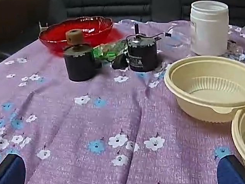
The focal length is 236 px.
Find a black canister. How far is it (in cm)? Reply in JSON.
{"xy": [142, 55], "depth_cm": 44.7}
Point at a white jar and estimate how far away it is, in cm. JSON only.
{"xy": [209, 34], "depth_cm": 45.8}
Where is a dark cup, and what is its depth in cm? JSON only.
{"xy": [81, 63], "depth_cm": 44.1}
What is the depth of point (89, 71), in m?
0.45
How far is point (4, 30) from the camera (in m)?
1.48
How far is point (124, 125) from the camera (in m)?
0.33
